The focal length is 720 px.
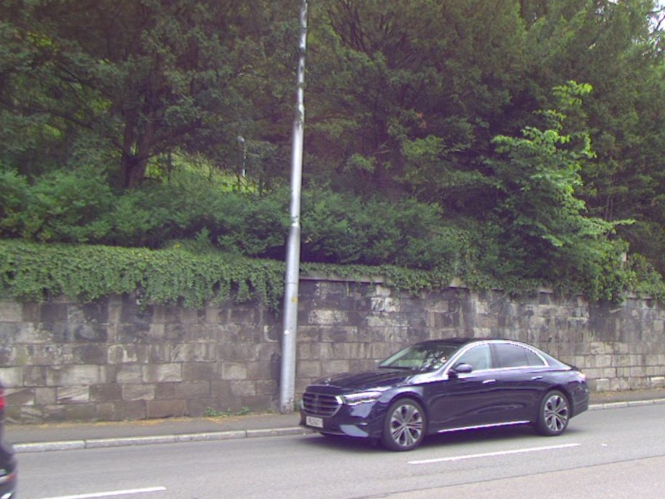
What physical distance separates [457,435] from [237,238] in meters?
4.96

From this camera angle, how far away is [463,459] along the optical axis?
27.3 ft

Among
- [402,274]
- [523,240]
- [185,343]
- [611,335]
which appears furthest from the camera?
[611,335]

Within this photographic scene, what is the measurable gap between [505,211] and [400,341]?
153 inches

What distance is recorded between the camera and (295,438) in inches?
395

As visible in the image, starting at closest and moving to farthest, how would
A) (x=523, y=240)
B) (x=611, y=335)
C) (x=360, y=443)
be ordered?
(x=360, y=443) → (x=523, y=240) → (x=611, y=335)

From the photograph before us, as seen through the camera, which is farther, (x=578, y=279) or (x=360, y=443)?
(x=578, y=279)

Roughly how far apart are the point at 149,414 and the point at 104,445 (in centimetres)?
194

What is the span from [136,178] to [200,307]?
3.93 m

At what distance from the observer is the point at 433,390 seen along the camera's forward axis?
32.7ft

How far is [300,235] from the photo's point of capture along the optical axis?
13385 millimetres

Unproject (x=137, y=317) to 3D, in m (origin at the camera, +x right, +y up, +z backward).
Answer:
(-3.12, -1.05, -11.43)

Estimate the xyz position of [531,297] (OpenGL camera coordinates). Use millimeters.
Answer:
(4624, -1078, -16828)

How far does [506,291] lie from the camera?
1633 cm

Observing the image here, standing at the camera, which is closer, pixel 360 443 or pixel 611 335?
pixel 360 443

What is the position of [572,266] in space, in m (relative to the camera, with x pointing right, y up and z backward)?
(5.81, -0.41, -17.65)

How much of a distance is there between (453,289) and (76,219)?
7743mm

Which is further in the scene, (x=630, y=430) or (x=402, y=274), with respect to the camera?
(x=402, y=274)

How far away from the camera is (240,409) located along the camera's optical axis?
39.9ft

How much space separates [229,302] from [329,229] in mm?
2352

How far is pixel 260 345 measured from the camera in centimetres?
1259

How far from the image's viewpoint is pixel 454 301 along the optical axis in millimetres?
15392

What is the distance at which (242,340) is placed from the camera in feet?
40.6
